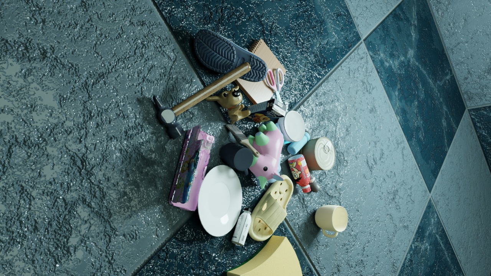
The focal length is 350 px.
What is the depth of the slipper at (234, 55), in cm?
111.2
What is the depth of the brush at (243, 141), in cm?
110.1
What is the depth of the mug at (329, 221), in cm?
132.7
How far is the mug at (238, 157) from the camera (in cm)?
108.3
